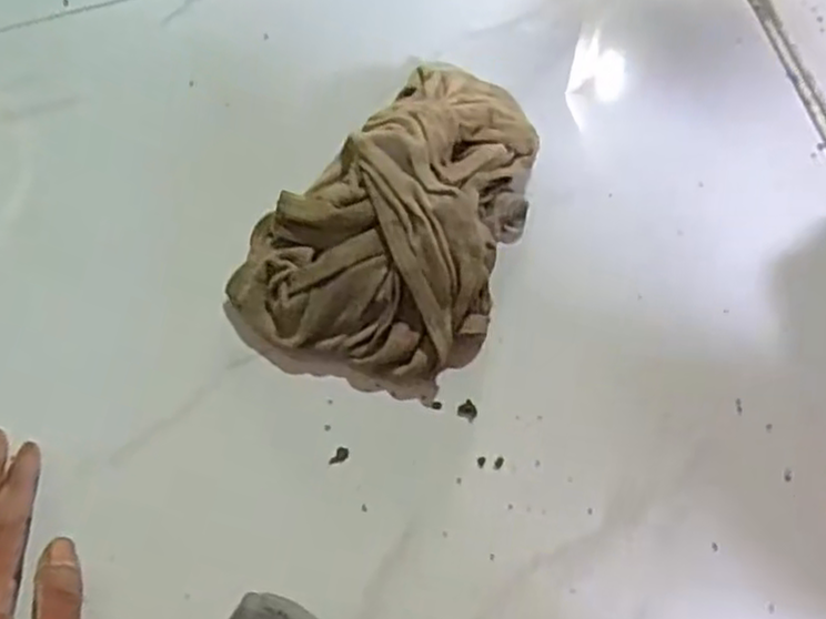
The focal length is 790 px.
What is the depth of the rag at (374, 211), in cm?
45.5
